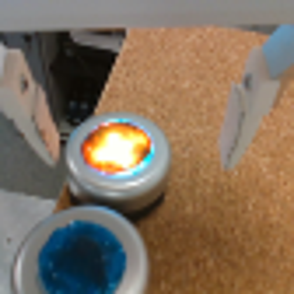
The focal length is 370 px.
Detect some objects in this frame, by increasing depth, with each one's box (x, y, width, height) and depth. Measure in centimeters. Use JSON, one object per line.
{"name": "round silver tin", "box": [14, 206, 133, 88], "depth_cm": 17.9}
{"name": "round silver tin", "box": [66, 112, 106, 102], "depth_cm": 21.6}

